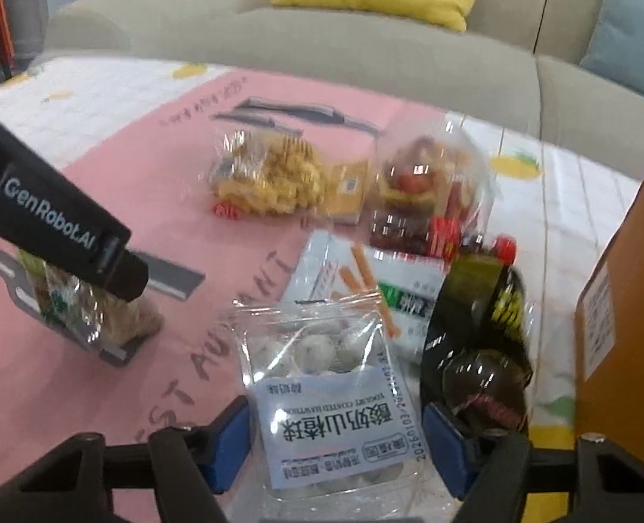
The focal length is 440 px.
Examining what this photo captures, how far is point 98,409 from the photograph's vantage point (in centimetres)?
19.3

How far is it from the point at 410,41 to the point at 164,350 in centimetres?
71.5

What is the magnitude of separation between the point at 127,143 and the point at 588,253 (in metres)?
0.430

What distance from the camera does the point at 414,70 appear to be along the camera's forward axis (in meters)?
0.626

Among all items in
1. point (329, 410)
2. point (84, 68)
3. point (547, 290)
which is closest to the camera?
point (329, 410)

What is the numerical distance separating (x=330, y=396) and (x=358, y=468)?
24mm

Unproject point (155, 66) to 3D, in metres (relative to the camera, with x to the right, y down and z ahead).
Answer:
(-0.253, -0.299, 0.600)

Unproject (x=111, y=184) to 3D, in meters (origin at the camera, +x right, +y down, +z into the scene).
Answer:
(-0.178, -0.068, 0.345)

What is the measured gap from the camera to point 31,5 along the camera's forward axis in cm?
173.8

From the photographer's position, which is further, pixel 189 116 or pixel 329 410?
pixel 189 116

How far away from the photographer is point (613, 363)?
0.594ft

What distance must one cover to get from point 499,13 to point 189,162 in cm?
100.3

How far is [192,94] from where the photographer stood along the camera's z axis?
50.1 cm

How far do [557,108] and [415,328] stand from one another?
1.931 ft

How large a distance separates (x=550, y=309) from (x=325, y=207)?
0.558 ft

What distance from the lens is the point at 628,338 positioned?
17.2 cm

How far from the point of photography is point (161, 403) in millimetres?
200

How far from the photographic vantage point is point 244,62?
0.623m

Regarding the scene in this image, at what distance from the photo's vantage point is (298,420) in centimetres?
13.0

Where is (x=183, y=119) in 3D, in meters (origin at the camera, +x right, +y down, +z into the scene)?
(-0.147, -0.152, 0.443)

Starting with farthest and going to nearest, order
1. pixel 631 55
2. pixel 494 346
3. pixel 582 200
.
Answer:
pixel 631 55
pixel 582 200
pixel 494 346

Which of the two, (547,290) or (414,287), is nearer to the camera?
(414,287)

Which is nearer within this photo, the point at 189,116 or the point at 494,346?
the point at 494,346
